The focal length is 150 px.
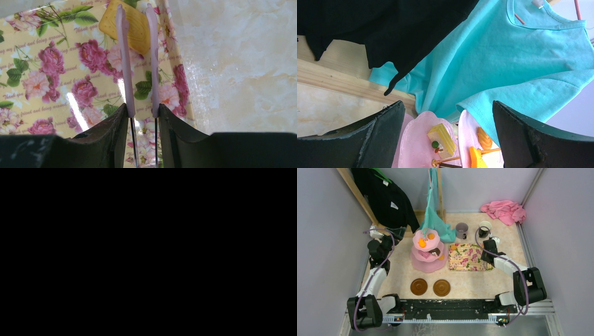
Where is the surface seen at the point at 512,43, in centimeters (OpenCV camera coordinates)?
(12.1, -7.7, 28.5)

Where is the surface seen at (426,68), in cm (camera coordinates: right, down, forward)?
(-6.5, -4.6, 45.7)

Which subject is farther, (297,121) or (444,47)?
(444,47)

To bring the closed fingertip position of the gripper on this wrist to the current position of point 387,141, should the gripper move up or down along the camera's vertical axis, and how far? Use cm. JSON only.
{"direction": "down", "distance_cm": 2.2}

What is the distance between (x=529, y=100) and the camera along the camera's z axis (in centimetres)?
22.3

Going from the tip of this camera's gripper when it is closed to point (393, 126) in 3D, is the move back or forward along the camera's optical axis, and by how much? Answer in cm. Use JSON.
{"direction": "back", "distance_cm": 3.1}

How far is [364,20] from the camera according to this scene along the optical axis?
0.255 meters

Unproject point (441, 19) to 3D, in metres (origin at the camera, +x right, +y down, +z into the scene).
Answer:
(-0.009, -0.097, 0.227)

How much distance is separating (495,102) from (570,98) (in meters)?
0.138

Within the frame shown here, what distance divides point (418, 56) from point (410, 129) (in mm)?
130

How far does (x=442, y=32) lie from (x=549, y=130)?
7.20 inches

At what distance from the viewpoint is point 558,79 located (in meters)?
0.213

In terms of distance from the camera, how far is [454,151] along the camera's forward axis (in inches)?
12.39

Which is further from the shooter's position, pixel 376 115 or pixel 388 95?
pixel 388 95

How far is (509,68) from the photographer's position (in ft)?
0.925

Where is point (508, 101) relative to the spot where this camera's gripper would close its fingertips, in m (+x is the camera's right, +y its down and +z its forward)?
(0.093, 0.008, 0.086)

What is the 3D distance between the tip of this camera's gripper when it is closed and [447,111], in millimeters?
248

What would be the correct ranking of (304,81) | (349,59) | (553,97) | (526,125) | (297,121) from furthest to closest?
(349,59)
(304,81)
(297,121)
(553,97)
(526,125)

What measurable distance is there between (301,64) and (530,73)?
38.0 centimetres

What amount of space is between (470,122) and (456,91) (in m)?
0.130

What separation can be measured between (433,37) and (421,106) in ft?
0.761

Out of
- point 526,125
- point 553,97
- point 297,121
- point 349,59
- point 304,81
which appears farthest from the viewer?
point 349,59

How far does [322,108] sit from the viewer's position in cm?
28.2

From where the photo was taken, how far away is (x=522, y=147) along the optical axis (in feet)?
0.288

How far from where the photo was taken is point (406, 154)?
0.832 feet

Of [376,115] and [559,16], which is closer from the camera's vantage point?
[376,115]

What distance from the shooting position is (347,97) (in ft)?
1.062
